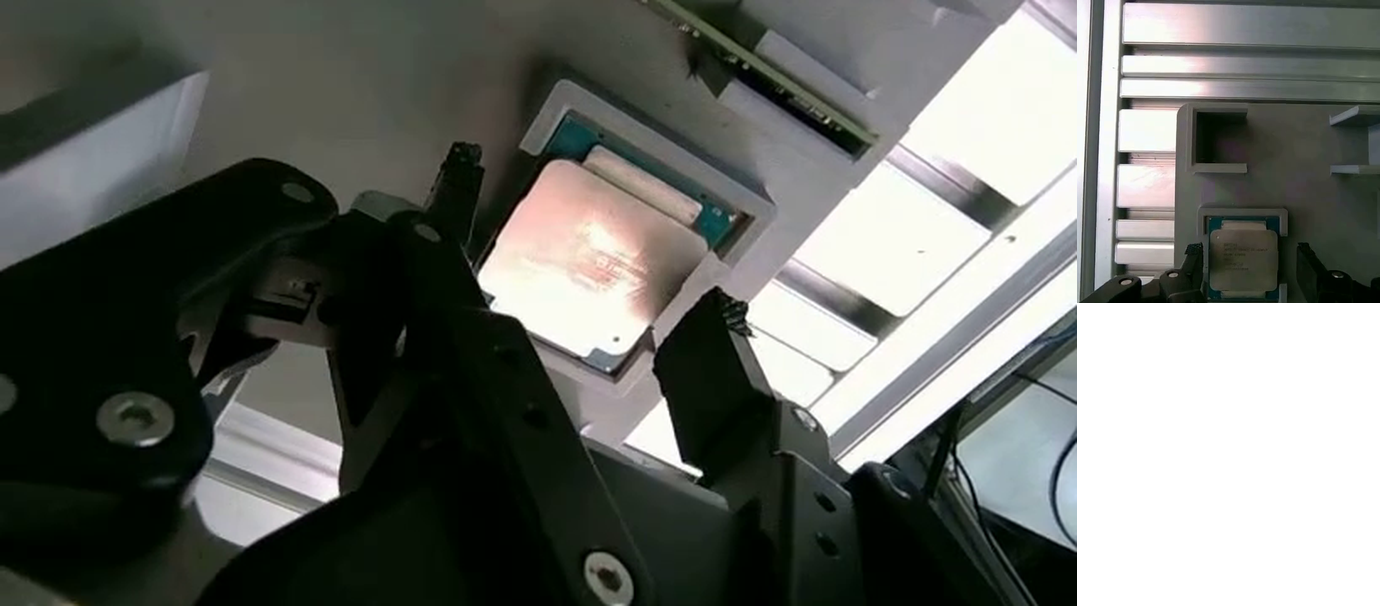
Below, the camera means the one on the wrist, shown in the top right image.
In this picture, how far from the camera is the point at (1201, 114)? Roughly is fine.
6 in.
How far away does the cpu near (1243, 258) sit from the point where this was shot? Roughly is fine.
6 in.
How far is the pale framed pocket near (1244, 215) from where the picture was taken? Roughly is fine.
6 in.
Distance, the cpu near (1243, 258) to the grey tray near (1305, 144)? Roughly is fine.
3 in.
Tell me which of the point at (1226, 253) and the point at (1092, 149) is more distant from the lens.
The point at (1092, 149).
